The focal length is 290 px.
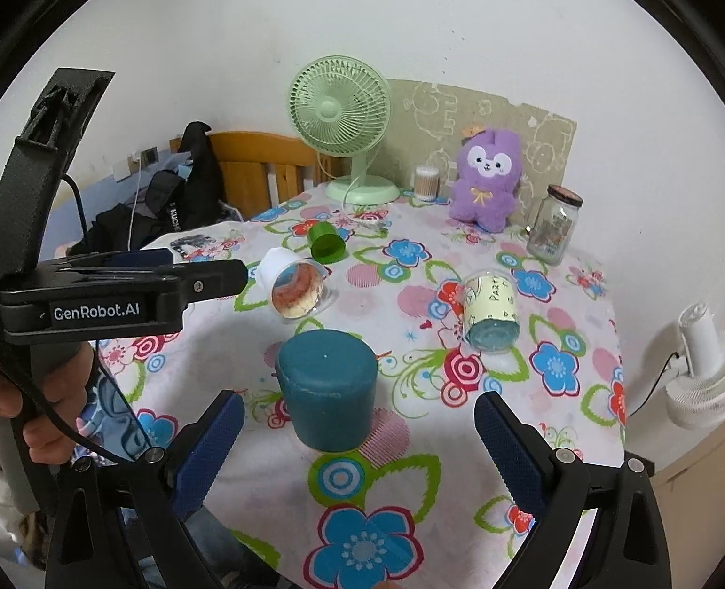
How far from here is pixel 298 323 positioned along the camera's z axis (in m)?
0.339

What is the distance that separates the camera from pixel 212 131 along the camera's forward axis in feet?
2.999

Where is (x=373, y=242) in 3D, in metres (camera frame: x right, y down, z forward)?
(0.018, -0.089, 0.488)

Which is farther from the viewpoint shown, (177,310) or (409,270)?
(409,270)

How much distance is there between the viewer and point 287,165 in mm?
818

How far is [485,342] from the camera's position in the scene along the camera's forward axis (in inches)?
11.87

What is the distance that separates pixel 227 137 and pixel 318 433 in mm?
1058

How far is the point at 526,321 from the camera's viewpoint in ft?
1.156

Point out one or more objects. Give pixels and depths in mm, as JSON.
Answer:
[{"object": "floral tablecloth", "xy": [455, 485], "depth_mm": 197}]

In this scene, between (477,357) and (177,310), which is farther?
(477,357)

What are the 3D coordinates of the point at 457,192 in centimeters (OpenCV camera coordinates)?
(19.8, -21.5, 55.9)

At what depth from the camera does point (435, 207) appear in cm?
62.7

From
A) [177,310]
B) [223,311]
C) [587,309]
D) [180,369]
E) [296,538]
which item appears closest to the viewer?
[177,310]

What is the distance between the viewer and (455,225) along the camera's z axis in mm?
559

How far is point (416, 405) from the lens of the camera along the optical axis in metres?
0.260

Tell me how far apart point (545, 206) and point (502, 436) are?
1.647 feet

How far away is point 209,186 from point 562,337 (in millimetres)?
1138

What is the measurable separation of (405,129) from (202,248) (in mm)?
532
